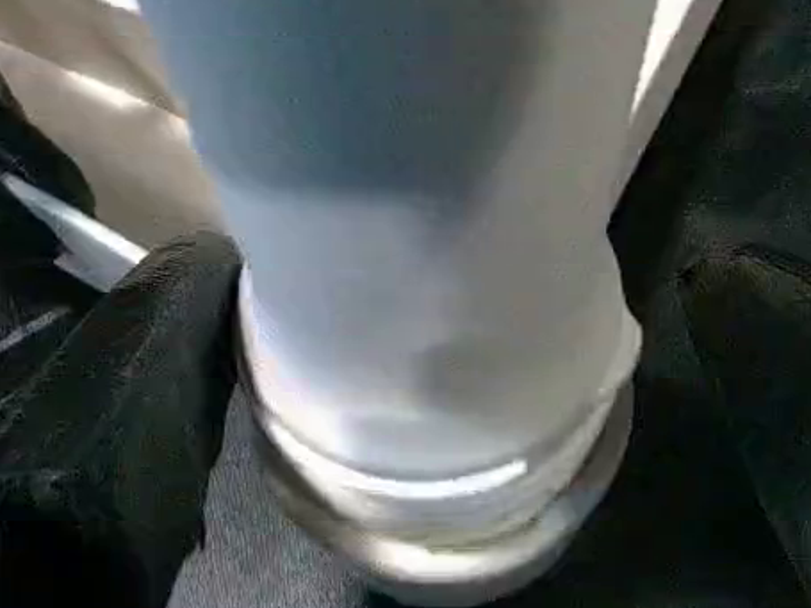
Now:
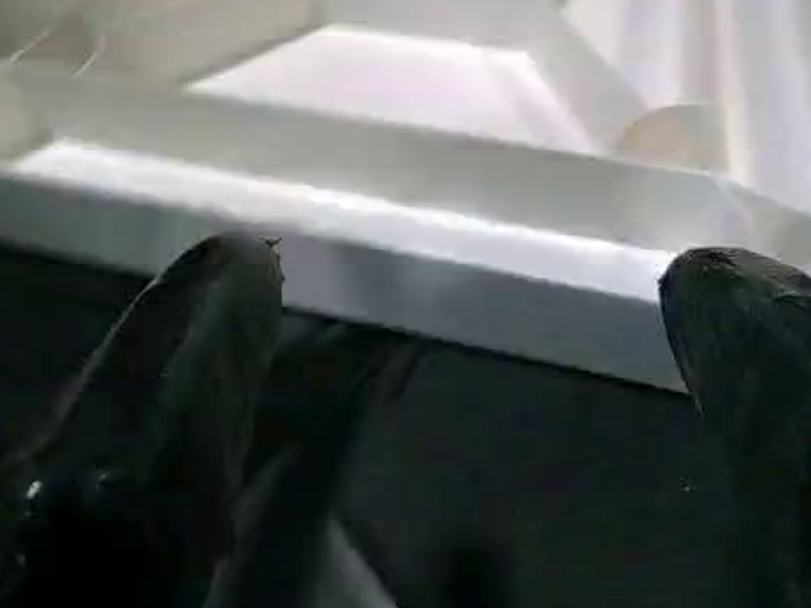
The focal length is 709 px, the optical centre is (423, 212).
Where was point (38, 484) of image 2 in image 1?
on the gripper
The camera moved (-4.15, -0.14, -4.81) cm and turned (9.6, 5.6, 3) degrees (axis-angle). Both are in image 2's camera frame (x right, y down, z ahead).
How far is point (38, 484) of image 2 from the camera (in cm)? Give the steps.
Match in image 1: it moves with the camera, so can't triangulate
Depth ≈ 6.1 cm
